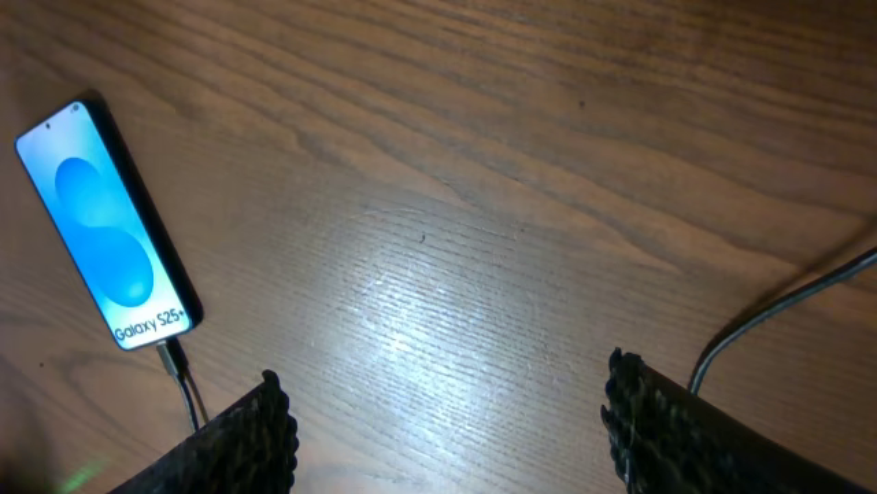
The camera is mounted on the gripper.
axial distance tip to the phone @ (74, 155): 19.9 centimeters
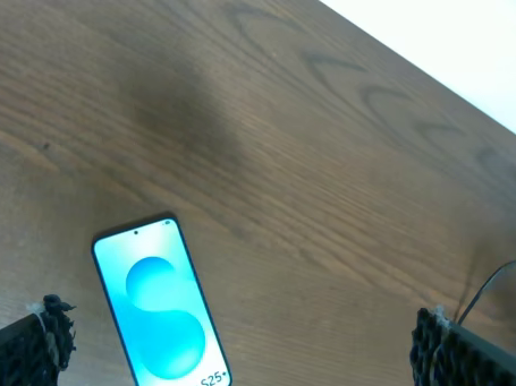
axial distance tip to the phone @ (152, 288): 17.1 centimeters
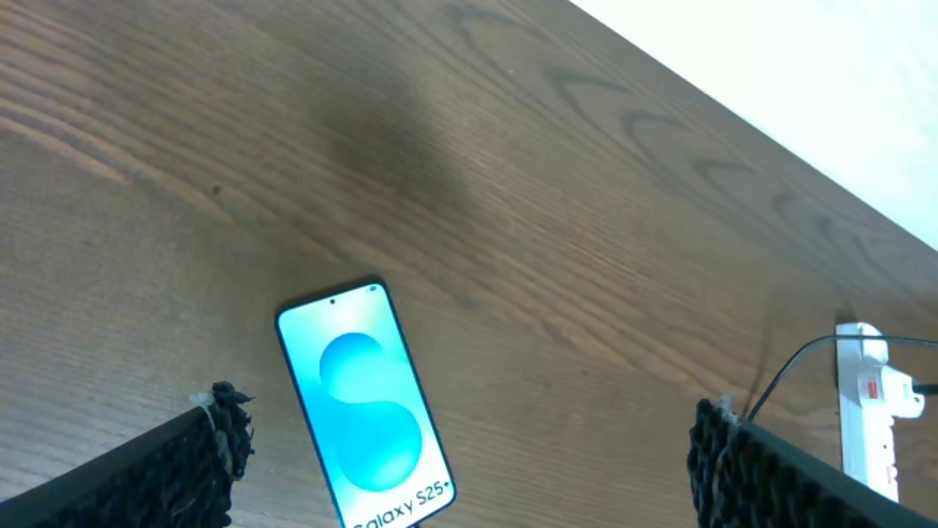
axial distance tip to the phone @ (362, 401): 16.3 centimeters
